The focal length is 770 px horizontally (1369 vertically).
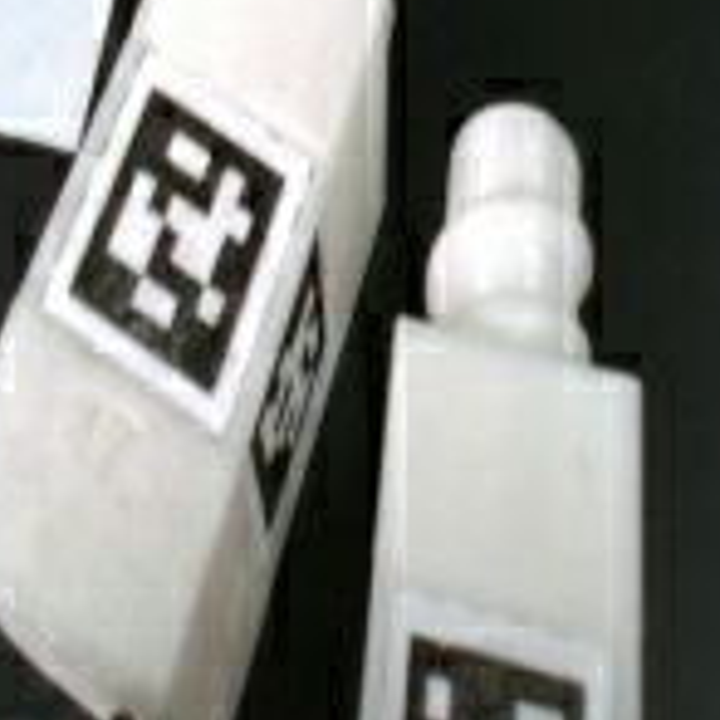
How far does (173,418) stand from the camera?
0.091 m

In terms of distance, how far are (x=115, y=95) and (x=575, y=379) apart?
0.062m

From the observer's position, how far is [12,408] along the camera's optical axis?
91 millimetres

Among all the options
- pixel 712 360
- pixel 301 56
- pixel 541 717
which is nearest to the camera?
pixel 541 717

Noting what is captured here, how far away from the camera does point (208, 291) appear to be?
0.096 metres

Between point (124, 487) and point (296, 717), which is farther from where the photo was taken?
point (296, 717)

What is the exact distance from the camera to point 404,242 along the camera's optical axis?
0.437ft

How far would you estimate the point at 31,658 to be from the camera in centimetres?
11.4

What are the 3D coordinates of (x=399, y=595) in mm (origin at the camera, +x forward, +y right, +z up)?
(85, 4, -15)

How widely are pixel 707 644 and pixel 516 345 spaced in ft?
0.152

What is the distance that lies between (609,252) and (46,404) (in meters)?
0.091

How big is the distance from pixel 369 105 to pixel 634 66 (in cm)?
6.1

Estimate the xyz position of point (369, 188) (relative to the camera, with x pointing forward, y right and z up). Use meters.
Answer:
(0.121, 0.002, 0.015)

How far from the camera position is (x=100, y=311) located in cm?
9.5

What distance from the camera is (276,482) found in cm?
10.7

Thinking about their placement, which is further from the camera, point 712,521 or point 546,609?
point 712,521

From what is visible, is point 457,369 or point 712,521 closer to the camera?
point 457,369

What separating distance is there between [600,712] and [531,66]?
82 millimetres

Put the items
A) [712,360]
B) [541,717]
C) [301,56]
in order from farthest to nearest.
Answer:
[712,360] → [301,56] → [541,717]

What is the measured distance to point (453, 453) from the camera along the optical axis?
8.9cm

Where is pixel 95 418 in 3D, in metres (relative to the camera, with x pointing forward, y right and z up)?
(0.091, -0.030, -0.004)

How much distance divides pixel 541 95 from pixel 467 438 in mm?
65

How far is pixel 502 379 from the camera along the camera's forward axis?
91mm
